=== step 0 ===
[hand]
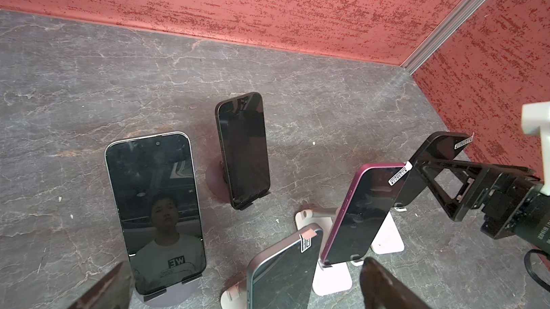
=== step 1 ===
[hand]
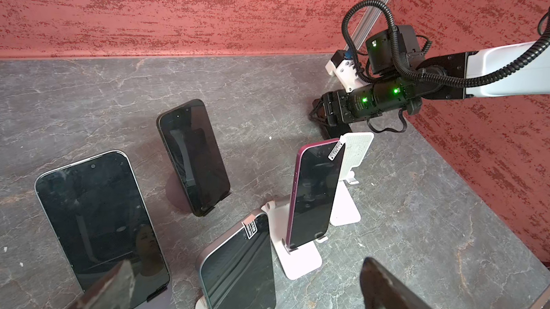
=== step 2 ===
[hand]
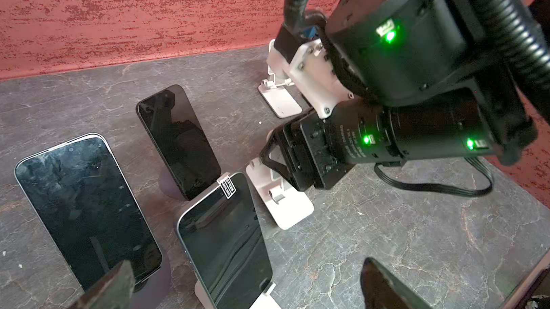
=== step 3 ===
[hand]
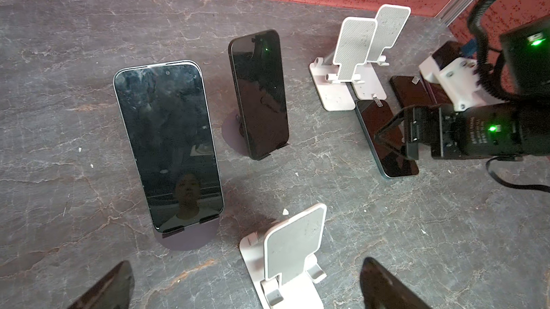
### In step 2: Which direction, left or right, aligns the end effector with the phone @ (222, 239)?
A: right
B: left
B

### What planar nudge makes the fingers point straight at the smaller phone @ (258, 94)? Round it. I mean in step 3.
Right: 2 cm; up: 1 cm

